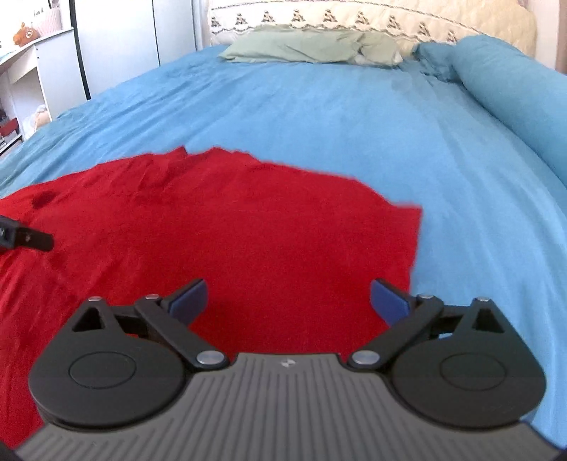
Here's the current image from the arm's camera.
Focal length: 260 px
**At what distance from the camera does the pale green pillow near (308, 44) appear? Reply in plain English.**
The photo places the pale green pillow near (308, 44) at a depth of 77.7 cm.

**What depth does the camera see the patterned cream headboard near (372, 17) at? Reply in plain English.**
The distance between the lens and the patterned cream headboard near (372, 17) is 89.1 cm.

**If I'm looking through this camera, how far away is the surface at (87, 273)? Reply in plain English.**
Looking through the camera, the surface at (87, 273) is about 15.9 cm away.

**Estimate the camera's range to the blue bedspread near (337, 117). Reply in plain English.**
From where the picture was taken, the blue bedspread near (337, 117) is about 39.9 cm away.

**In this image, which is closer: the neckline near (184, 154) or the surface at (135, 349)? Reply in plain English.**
Comparing the neckline near (184, 154) with the surface at (135, 349), the nearer to the camera is the surface at (135, 349).

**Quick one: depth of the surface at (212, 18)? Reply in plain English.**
Relative to the camera, the surface at (212, 18) sits at a depth of 106.5 cm.

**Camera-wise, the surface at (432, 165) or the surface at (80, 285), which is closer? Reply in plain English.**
Weighing the surface at (432, 165) against the surface at (80, 285) for camera distance, the nearer is the surface at (80, 285).

